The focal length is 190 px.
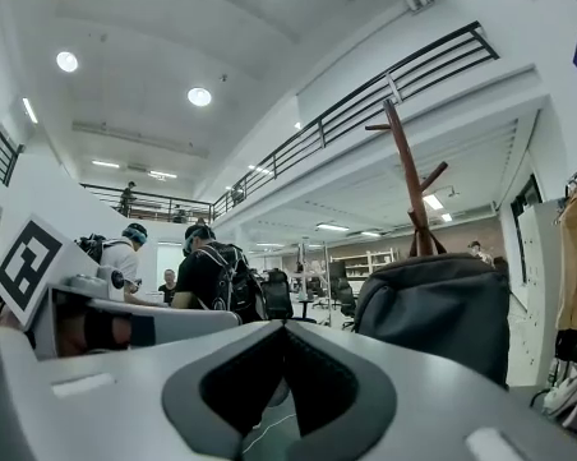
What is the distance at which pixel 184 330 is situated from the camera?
0.376 ft

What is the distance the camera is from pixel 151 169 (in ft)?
22.644

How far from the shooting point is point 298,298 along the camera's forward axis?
2976mm

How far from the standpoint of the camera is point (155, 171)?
697.0 cm

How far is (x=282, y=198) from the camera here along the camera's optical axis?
3521 millimetres

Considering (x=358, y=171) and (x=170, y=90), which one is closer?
(x=358, y=171)

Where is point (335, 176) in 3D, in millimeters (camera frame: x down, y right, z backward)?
(-750, 650, -2591)

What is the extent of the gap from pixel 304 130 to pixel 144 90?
471.2 centimetres

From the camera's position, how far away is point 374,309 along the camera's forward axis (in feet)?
1.110

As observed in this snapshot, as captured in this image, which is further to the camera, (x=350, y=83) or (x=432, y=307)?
(x=350, y=83)

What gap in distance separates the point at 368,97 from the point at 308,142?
1.319 meters

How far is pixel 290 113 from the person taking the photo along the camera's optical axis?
4266 millimetres

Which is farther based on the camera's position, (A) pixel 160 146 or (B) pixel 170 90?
(A) pixel 160 146

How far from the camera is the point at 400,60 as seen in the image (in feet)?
6.327

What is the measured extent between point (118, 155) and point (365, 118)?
28.332ft

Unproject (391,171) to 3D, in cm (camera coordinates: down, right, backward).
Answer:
(-85.3, 149.2, -253.3)

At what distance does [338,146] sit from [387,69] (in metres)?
1.404

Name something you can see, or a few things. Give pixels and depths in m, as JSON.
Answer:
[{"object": "backpack", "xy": [437, 310], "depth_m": 0.270}]
